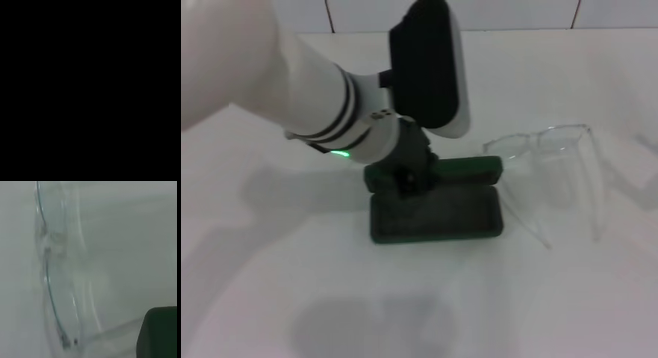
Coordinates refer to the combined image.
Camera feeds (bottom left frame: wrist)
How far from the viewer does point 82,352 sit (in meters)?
0.296

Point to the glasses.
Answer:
[48,243]

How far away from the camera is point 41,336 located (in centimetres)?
30.8

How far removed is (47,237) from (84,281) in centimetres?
4.7

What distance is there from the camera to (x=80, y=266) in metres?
0.321

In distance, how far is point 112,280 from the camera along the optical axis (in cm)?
31.1

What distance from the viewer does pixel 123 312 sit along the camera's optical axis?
0.300 metres

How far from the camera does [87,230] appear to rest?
0.332 metres

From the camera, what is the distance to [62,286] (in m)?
0.318

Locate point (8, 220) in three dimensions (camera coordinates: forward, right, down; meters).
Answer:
(0.353, -0.061, -0.038)

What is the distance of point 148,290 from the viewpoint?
0.302 metres

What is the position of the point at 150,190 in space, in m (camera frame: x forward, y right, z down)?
(0.331, 0.044, -0.056)

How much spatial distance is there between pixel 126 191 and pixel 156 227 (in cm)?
3.7

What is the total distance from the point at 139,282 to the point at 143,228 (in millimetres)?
40

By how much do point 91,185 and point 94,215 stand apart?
0.027 m
